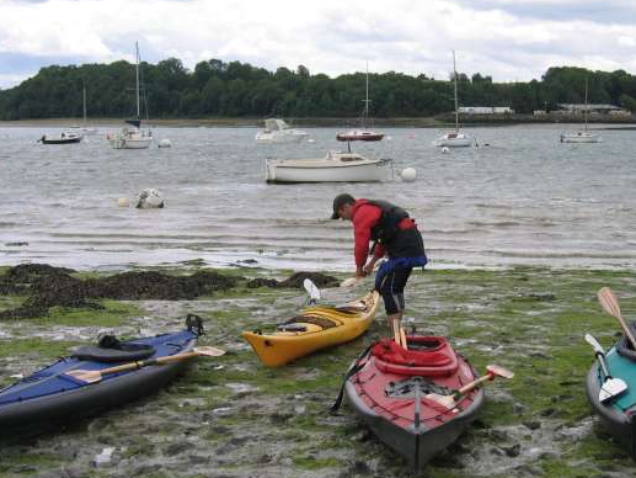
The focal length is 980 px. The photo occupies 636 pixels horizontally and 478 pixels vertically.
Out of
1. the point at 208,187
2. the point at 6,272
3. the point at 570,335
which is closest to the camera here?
the point at 570,335

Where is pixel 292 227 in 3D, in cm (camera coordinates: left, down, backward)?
(77, -35, -2935)

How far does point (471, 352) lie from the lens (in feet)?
37.3

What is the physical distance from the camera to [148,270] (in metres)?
19.6

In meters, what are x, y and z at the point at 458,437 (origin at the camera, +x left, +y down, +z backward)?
(-1.19, 1.69, -8.34)

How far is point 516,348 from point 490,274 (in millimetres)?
6818

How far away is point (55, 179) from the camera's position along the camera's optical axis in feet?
189

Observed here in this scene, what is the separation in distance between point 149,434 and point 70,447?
2.28ft

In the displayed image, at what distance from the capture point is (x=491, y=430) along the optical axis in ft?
28.8

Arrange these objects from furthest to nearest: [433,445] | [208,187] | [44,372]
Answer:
[208,187], [44,372], [433,445]

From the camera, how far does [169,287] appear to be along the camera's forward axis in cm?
1632

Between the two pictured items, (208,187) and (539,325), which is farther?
(208,187)

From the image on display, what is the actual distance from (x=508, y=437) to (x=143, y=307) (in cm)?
748

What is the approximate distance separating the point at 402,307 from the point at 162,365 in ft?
9.24

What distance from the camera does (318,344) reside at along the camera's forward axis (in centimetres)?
1133

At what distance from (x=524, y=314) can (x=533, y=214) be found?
20.0m

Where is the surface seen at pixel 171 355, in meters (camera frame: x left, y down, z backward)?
(1.52, 1.21, -10.34)

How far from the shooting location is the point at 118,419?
9396 millimetres

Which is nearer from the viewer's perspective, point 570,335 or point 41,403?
point 41,403

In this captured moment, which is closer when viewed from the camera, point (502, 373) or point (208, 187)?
point (502, 373)

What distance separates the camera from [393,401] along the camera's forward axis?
8.30 meters

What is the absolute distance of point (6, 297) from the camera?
52.2 ft

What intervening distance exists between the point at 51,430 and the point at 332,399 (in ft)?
8.81
